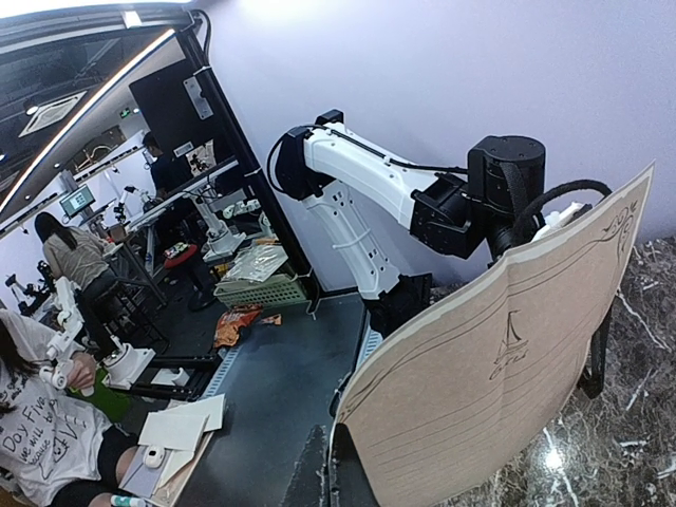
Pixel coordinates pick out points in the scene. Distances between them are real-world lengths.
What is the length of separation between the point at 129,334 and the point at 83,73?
3171 mm

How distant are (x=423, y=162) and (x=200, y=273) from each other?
2730 mm

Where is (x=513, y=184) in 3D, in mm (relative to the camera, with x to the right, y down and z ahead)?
(156, -59, 274)

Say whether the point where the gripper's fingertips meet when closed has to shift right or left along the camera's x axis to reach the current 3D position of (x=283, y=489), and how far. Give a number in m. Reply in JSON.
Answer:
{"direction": "left", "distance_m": 0.070}

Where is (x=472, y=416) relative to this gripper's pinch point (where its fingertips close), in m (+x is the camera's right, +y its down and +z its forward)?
(0.052, 0.007, 0.022)

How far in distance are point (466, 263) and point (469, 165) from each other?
0.481m

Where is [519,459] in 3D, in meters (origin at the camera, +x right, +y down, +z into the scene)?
(0.253, 0.272, 0.380)

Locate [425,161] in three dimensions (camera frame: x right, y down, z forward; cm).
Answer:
(18.8, -18.0, 67.0)

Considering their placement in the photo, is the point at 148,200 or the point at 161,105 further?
the point at 148,200

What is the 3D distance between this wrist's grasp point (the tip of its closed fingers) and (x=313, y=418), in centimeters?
55.3

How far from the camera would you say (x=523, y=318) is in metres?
0.107

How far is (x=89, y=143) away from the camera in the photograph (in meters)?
3.497

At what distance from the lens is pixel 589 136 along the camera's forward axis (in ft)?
1.768

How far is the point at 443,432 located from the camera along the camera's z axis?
112mm

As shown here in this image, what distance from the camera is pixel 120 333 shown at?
2.591m

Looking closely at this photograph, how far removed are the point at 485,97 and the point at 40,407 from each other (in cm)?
123.3

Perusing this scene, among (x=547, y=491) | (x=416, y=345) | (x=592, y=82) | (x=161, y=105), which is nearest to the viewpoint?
(x=416, y=345)

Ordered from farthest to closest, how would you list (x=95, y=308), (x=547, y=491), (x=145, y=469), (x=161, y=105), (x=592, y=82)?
(x=95, y=308)
(x=161, y=105)
(x=145, y=469)
(x=592, y=82)
(x=547, y=491)

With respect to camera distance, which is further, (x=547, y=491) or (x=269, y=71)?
(x=269, y=71)

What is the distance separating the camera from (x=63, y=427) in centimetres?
70.6

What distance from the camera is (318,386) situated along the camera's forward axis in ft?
2.155

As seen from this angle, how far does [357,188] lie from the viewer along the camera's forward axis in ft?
1.435

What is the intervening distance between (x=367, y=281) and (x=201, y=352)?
2133 millimetres

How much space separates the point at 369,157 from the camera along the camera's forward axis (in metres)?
0.419

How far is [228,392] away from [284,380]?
0.461ft

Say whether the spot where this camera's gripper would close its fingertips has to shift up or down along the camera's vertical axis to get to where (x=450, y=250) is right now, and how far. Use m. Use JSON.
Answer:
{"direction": "up", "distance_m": 0.056}
